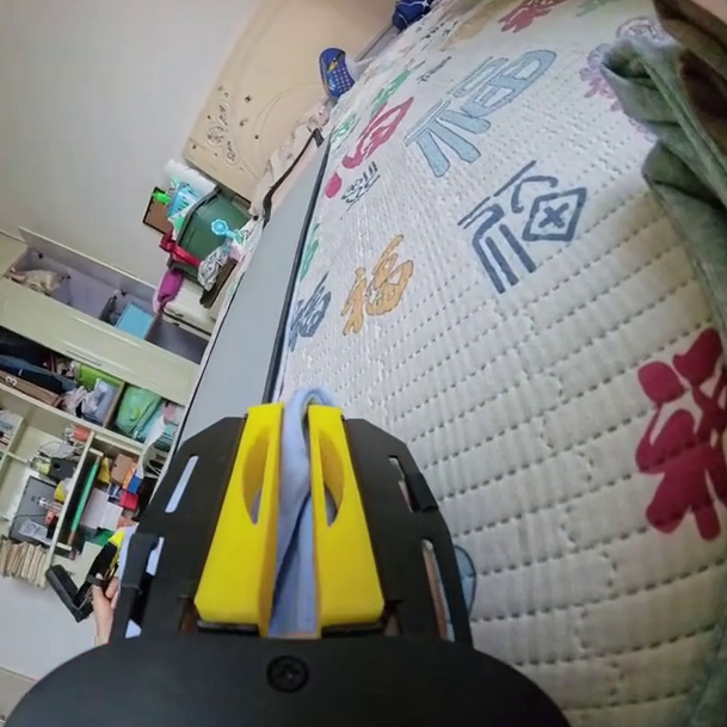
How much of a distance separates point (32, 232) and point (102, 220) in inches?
36.53

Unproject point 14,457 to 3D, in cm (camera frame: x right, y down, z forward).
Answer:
(-314.1, 73.0, 191.5)

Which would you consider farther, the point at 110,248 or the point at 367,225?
the point at 110,248

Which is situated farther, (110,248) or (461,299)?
(110,248)

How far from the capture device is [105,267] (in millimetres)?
2644

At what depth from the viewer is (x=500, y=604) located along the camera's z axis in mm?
91

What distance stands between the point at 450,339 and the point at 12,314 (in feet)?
12.381

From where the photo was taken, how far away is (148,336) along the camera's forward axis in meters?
3.009

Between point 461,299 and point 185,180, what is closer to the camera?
point 461,299

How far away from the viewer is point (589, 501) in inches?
3.51

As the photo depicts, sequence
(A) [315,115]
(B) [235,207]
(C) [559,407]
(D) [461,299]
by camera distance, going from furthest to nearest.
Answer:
1. (B) [235,207]
2. (A) [315,115]
3. (D) [461,299]
4. (C) [559,407]

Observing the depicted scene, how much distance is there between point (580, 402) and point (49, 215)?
3.859 metres

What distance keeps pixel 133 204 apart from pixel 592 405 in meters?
3.229

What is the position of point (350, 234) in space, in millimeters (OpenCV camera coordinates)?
(-11, -143, 369)

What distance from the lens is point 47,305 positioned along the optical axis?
91.35 inches

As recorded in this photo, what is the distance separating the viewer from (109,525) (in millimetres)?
2104

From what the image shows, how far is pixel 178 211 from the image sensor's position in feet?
7.005

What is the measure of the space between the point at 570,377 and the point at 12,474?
3.827 meters

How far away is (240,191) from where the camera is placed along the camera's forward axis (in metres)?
2.237

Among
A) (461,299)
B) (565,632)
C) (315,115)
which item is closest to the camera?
(565,632)

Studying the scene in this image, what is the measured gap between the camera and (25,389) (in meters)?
2.001

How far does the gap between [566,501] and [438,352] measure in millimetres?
99

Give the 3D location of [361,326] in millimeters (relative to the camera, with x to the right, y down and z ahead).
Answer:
(-1, -28, 256)
